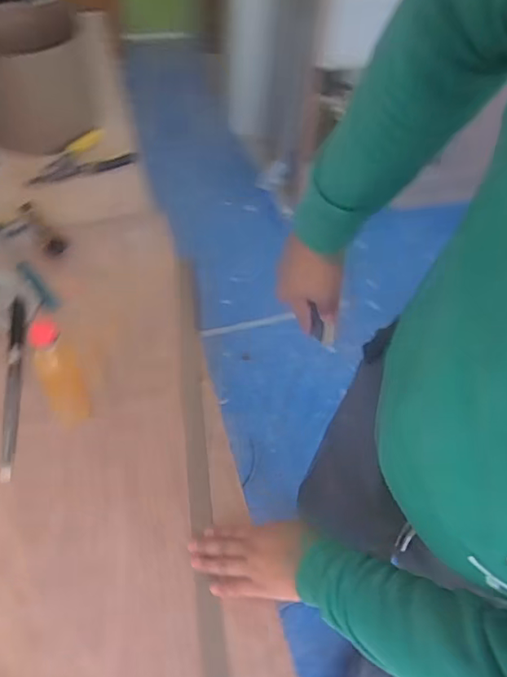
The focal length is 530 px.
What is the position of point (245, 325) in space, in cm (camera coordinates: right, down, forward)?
(-3.0, -2.3, 178.5)

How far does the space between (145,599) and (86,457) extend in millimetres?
222

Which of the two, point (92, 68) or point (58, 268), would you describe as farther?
point (92, 68)

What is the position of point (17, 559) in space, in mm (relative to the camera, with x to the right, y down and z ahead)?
(-284, 266, 588)

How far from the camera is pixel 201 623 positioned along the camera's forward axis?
0.563 m

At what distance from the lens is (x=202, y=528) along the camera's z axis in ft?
2.095

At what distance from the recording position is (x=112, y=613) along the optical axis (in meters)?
0.563

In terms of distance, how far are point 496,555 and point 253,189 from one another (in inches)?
76.63

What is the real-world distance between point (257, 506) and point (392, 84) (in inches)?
43.82

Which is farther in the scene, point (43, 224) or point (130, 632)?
point (43, 224)

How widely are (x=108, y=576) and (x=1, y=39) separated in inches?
48.17

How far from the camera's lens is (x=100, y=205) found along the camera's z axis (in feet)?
3.682

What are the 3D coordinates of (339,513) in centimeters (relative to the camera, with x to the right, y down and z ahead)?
(11.1, 23.1, 66.6)

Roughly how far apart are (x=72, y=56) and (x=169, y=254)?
1.573ft

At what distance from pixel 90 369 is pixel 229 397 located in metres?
0.807

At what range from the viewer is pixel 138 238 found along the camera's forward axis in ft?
3.451

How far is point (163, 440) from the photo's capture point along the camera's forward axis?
748 mm

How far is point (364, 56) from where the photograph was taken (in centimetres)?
225.5

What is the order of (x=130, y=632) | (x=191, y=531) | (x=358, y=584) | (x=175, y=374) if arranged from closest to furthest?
(x=358, y=584) → (x=130, y=632) → (x=191, y=531) → (x=175, y=374)

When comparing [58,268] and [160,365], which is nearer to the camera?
[160,365]

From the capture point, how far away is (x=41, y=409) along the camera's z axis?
774 millimetres

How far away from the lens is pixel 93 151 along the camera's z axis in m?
1.229

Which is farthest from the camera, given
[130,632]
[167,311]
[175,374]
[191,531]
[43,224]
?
[43,224]
